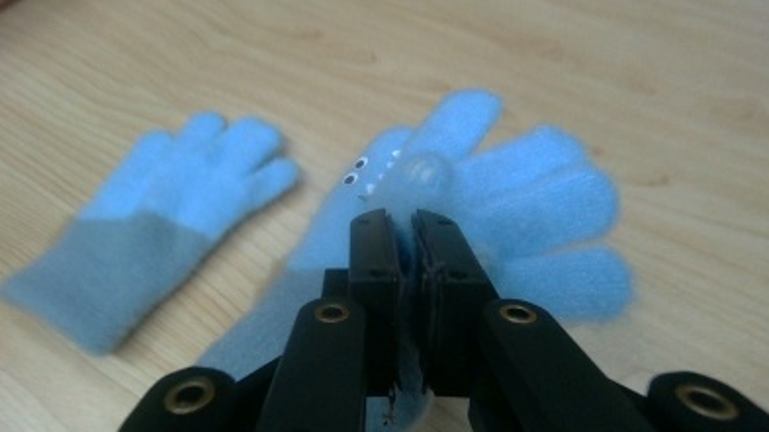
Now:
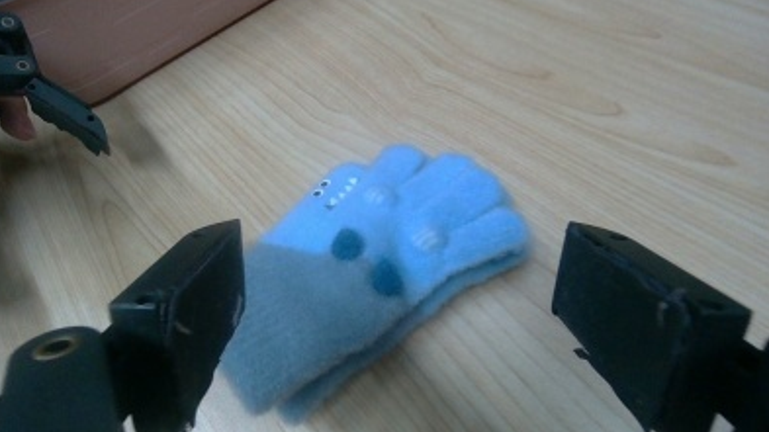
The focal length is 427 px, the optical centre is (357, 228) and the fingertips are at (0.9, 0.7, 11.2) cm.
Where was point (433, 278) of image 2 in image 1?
[225, 216]
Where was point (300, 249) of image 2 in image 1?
[115, 213]
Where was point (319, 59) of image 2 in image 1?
[107, 36]
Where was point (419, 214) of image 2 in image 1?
[221, 166]
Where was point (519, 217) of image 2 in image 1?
[294, 161]
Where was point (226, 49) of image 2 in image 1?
[1, 33]
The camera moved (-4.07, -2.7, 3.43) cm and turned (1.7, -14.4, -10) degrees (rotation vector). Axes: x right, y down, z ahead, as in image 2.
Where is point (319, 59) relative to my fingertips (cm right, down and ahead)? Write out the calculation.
Match in image 1: (107, 36)
Lens distortion: small
With the camera's turn undone = (107, 36) rotated by (-1.7, 14.4, 10) degrees = (267, 41)
Disparity in x = 267 - 319 = -52 px
Pixels from centre = 267 - 357 = -90 px
Depth = (focal length * move right - pixels from centre * move ahead) / disparity = (427 * (-4.07) - (-90) * 3.43) / (-52) = (-1737.89 - (-308.7)) / (-52) = -1429.19 / (-52) = 27.5 cm
Right of the camera = (x - centre x) * depth / focal length = (319 - 357) * 27.5 / 427 = -2.4 cm
Down from the camera = (y - centre y) * depth / focal length = (59 - 228) * 27.5 / 427 = -10.9 cm
From the fingertips = (right, down, depth) - fingertips = (-2.4, -10.9, 27.5) - (0.9, 0.7, 11.2) = (-3.3, -11.6, 16.3) cm
Between the fingers? no
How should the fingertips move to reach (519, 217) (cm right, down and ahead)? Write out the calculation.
Match in image 1: (294, 161)
Lens distortion: small
With the camera's turn undone = (294, 161) rotated by (-1.7, 14.4, 10) degrees = (413, 174)
Disparity in x = 413 - 519 = -106 px
Pixels from centre = 413 - 357 = 56 px
Depth = (focal length * move right - pixels from centre * move ahead) / disparity = (427 * (-4.07) - 56 * 3.43) / (-106) = (-1737.89 - 192.08) / (-106) = -1929.97 / (-106) = 18.2 cm
Right of the camera = (x - centre x) * depth / focal length = (519 - 357) * 18.2 / 427 = 6.9 cm
Down from the camera = (y - centre y) * depth / focal length = (217 - 228) * 18.2 / 427 = -0.5 cm
From the fingertips = (right, down, depth) - fingertips = (6.9, -0.5, 18.2) - (0.9, 0.7, 11.2) = (6.0, -1.2, 7.0) cm
Between the fingers? no
